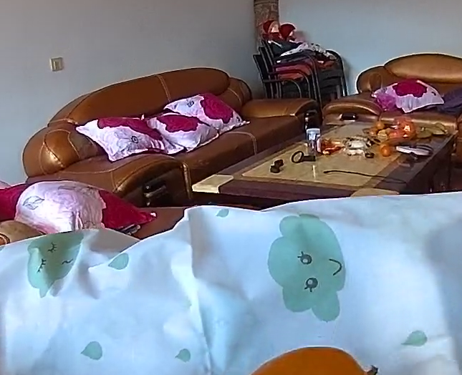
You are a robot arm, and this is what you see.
Quick one: the point at x=182, y=370 or the point at x=205, y=12, which is farther out from the camera?
point at x=205, y=12
camera to the point at x=119, y=140 longer than camera to the point at x=445, y=50? Write 1 for yes and 0 for no.
0
If you stretched a string from the point at x=445, y=50 straight to the point at x=119, y=140, how long would it be (meters)? No need to be exact. Leave out the unit.
3.0
In this image, which is closer: the point at x=382, y=362 or the point at x=353, y=60?
point at x=382, y=362
How far does the point at x=230, y=61 lie from the point of view of this shot (meters)? No need to be exact. Leave out the unit.
4.2
